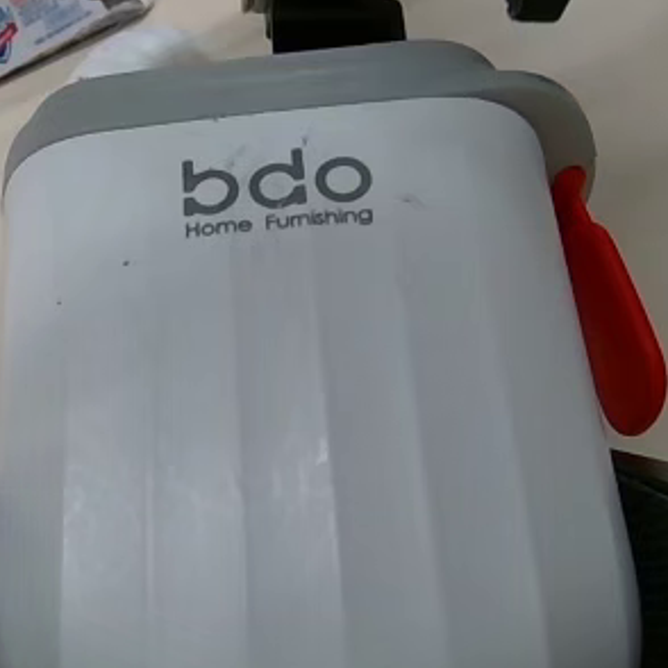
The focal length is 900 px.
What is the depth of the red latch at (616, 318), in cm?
11.1
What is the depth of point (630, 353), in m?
0.107
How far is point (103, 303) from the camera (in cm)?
8.8
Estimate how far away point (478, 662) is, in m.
0.070
